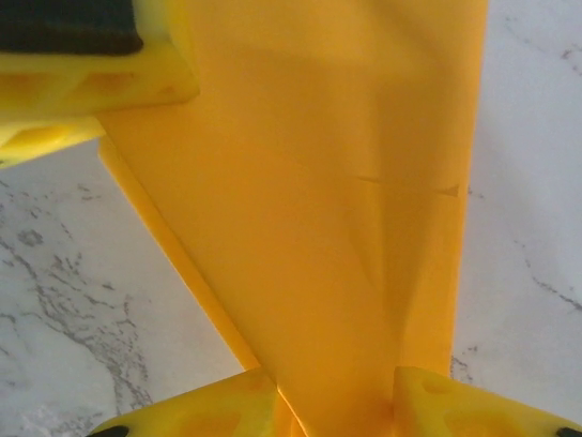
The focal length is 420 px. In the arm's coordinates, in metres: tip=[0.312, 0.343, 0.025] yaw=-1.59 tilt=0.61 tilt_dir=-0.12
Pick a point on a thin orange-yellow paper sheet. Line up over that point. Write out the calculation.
Thin orange-yellow paper sheet: pixel (301, 193)
Where the gripper would land: (342, 380)
Error right in the image: about -0.011 m
Error up in the image: about 0.045 m
Image right, in the arm's axes = (cos(yaw), sin(yaw)) = (cos(-1.59), sin(-1.59)) = (-0.019, -1.000)
Image up, in the arm's axes = (-sin(yaw), cos(yaw)) = (1.000, -0.019)
Move = error right * image right + error up * image up = -0.011 * (-0.019, -1.000) + 0.045 * (1.000, -0.019) = (0.045, 0.010) m
New position = tip + move = (0.312, 0.343) + (0.045, 0.010) = (0.357, 0.353) m
Distance to move = sqrt(0.045^2 + 0.010^2) = 0.046 m
Already lined up (within 0.02 m)? 0.046 >= 0.02, so no
